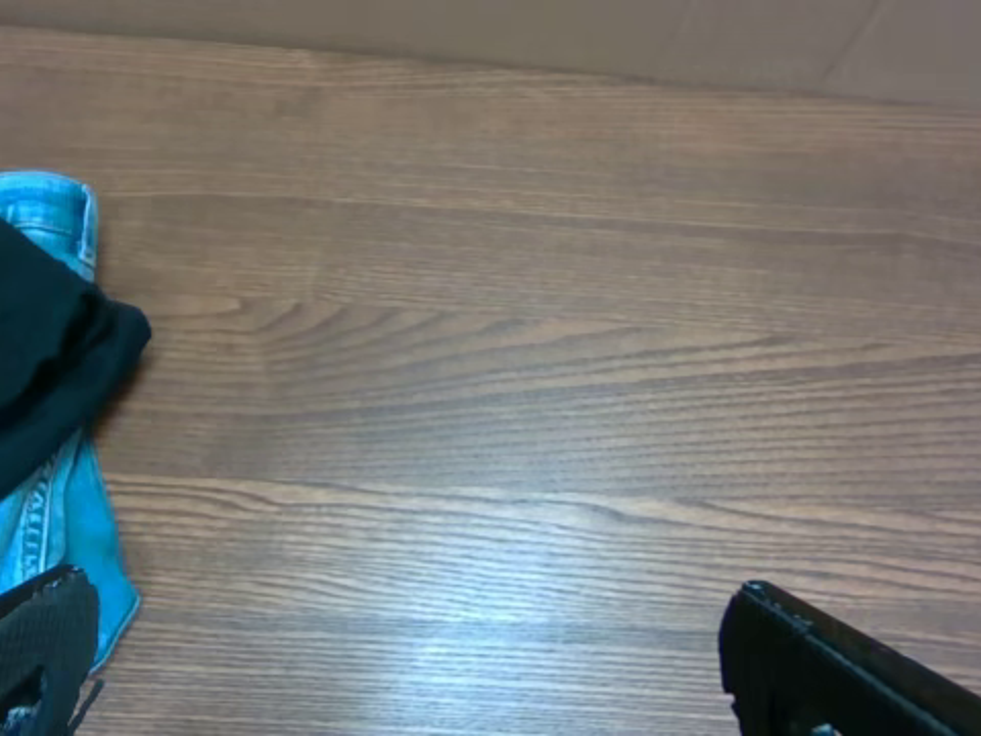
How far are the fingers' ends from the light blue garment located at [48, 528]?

29.3 cm.

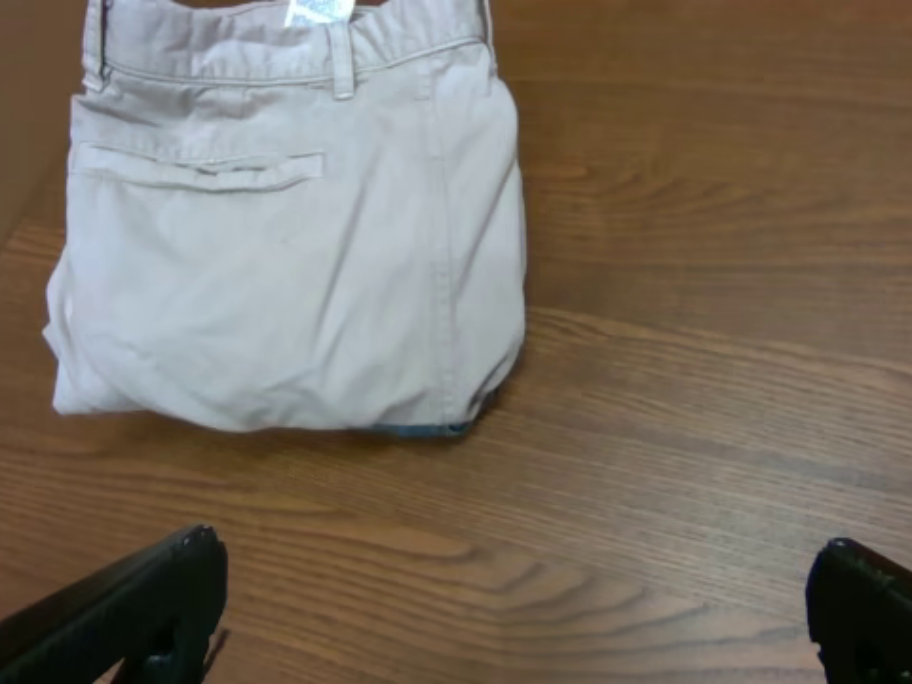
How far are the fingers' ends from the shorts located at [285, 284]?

26.4 cm.

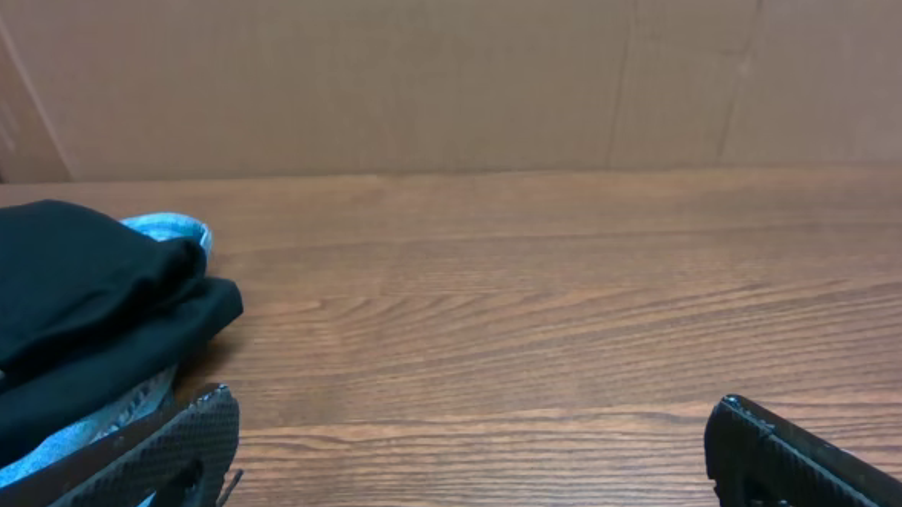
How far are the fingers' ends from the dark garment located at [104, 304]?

24.8 cm.

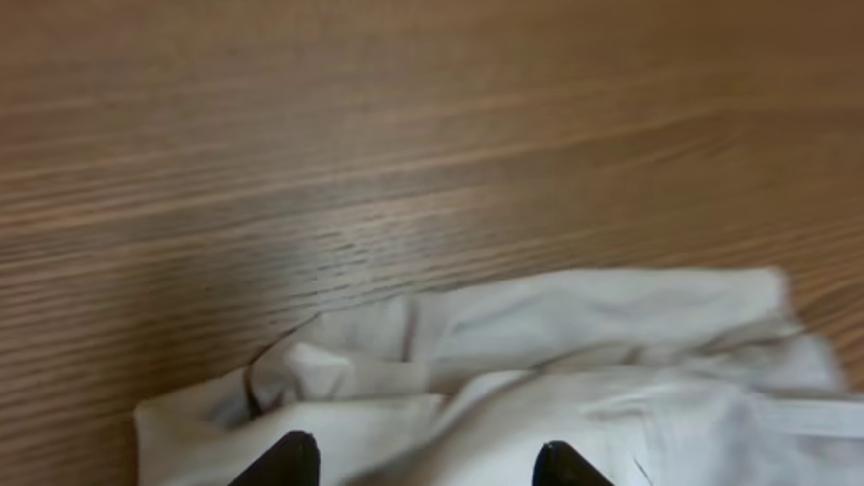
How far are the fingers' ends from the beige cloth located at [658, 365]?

18.0 cm.

